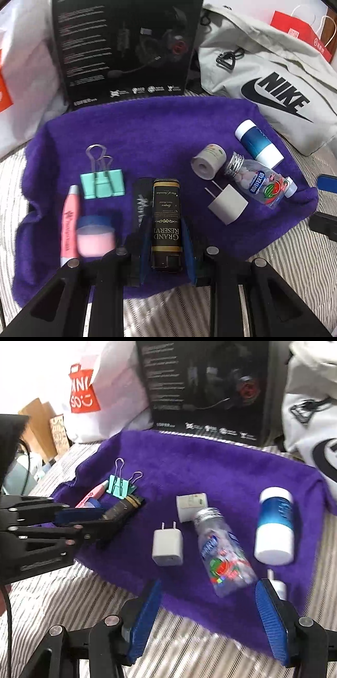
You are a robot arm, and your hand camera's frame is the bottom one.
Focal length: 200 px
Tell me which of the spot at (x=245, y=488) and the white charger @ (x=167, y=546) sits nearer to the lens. The white charger @ (x=167, y=546), it seems.
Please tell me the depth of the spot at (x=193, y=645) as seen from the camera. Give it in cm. It's roughly 15 cm from the lens.
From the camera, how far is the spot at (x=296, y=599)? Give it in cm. It's about 12 cm away.
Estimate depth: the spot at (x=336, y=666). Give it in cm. It's 9 cm away.
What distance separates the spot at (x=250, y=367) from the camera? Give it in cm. 20 cm, roughly.
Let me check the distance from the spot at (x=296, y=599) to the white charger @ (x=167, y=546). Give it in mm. Straight line: 122 mm.
